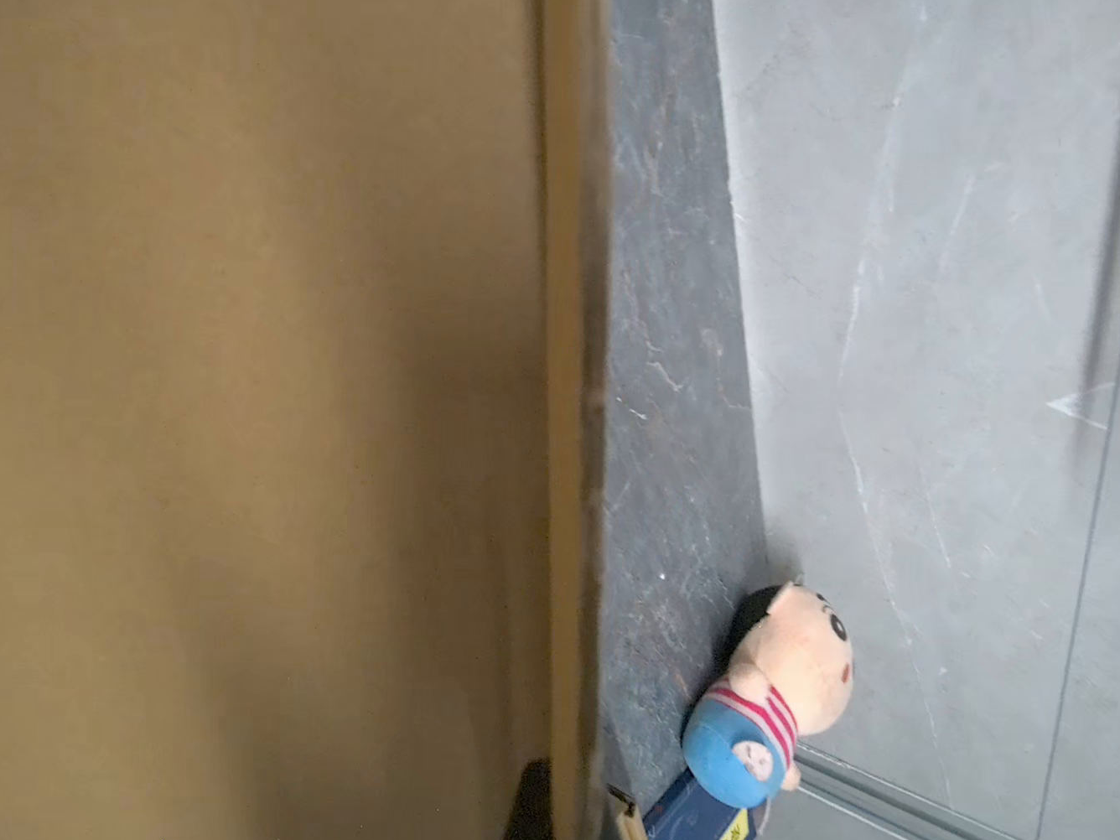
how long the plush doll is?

16.1cm

